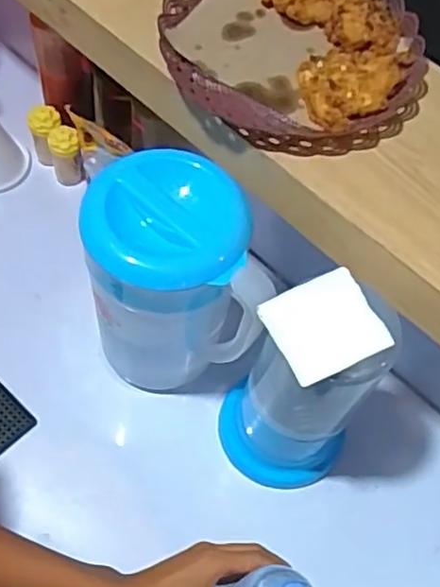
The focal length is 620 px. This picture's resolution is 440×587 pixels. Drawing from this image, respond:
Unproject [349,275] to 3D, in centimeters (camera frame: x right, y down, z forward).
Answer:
(10.6, -1.2, 53.4)

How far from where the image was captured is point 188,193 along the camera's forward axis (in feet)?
1.860

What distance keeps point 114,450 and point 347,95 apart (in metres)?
0.441

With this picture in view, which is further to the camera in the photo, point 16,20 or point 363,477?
point 16,20

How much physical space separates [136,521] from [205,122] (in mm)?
423

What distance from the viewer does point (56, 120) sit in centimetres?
85.1

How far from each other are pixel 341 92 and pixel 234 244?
0.157 metres

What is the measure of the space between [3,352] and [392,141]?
1.641 feet

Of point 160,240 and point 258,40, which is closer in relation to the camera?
point 160,240

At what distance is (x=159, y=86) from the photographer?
1.977 feet

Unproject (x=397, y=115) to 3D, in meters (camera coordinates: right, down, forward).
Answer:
(0.152, -0.150, 0.585)

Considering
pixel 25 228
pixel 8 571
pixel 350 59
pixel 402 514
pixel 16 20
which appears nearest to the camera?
pixel 8 571

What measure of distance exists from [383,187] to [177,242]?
0.586 ft

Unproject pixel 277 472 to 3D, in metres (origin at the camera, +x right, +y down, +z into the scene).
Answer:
(0.065, 0.204, 0.693)

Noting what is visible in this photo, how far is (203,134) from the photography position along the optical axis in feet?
1.960

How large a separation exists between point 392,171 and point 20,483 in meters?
0.499

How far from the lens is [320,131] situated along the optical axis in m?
0.565

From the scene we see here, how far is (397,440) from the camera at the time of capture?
2.443 feet

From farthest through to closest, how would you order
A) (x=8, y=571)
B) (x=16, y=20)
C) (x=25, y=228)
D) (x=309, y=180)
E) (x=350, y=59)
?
(x=16, y=20), (x=25, y=228), (x=350, y=59), (x=309, y=180), (x=8, y=571)

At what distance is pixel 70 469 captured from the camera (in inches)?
27.17

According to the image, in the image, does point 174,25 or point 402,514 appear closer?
point 174,25

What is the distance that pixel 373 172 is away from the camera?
0.559 meters

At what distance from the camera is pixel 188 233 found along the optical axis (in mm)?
561
